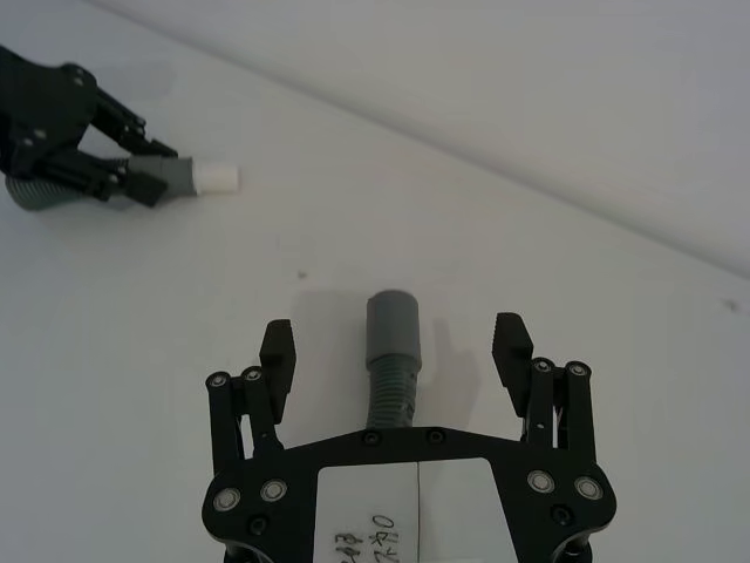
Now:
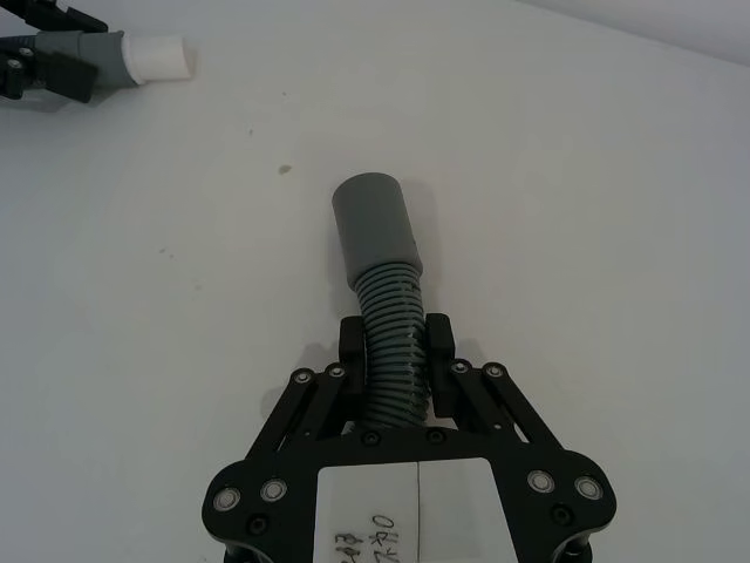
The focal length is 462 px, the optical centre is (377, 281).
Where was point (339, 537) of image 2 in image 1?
on the gripper
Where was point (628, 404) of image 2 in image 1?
hidden
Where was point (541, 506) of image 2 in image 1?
on the gripper
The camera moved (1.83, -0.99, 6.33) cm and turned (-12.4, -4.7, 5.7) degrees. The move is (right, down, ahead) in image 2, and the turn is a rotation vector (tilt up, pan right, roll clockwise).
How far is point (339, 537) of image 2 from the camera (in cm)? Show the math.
Same point in image 1: it moves with the camera, so can't triangulate
Estimated depth: about 9.2 cm
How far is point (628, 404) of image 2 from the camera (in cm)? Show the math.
Same point in image 1: hidden, so can't triangulate
Estimated depth: about 17.2 cm
